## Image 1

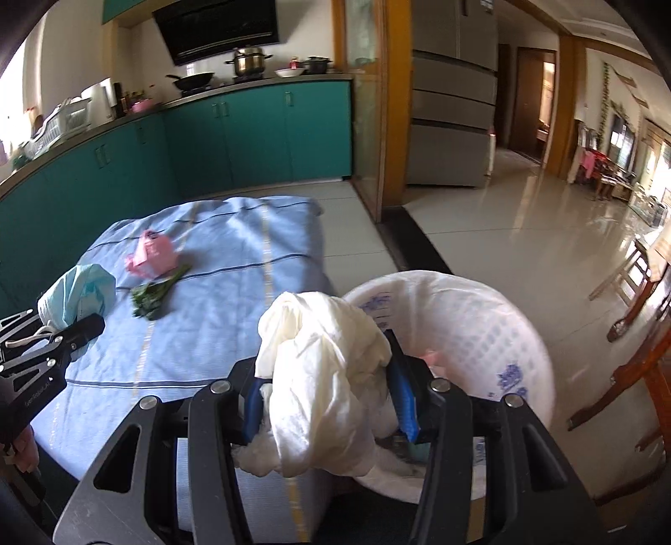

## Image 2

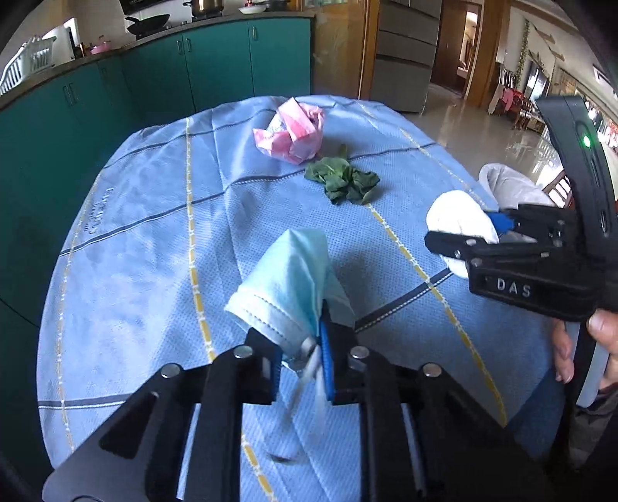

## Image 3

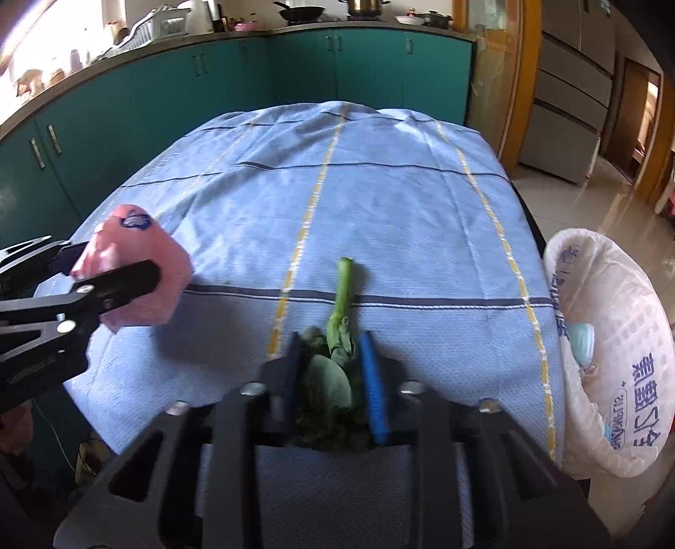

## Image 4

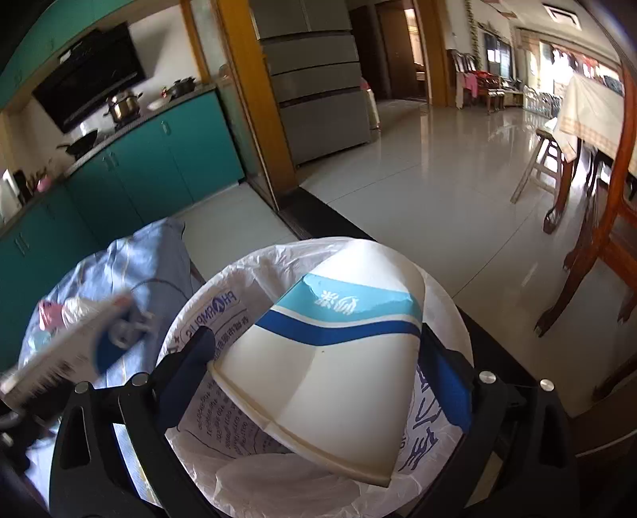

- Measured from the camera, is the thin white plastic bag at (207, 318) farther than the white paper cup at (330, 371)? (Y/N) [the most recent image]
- Y.
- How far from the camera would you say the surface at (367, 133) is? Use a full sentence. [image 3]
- The camera's distance to the surface at (367, 133) comes out to 1.0 ft.
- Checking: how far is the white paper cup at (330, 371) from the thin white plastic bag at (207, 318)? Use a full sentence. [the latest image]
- The distance of the white paper cup at (330, 371) from the thin white plastic bag at (207, 318) is about 0.7 ft.
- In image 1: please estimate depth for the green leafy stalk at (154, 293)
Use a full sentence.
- The estimated depth of the green leafy stalk at (154, 293) from the camera is 0.9 ft.
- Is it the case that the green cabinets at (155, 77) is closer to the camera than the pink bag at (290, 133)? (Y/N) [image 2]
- N.
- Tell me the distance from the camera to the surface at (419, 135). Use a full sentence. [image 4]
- The surface at (419, 135) lies at roughly 6.3 ft from the camera.
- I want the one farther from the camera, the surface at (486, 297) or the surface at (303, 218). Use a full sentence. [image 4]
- Checking the surface at (486, 297) against the surface at (303, 218), the farther from the camera turns out to be the surface at (303, 218).
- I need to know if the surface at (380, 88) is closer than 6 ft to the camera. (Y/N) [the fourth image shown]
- N.
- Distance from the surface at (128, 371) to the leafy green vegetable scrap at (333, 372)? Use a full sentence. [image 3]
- The vector from the leafy green vegetable scrap at (333, 372) to the surface at (128, 371) has a length of 0.4 ft.
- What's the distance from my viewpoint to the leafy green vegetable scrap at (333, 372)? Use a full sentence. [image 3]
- The depth of the leafy green vegetable scrap at (333, 372) is 0.3 ft.
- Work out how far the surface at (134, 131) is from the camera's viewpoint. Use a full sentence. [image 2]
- From the lens, the surface at (134, 131) is about 3.7 ft away.
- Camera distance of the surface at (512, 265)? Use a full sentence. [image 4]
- The camera is separated from the surface at (512, 265) by 2.4 ft.
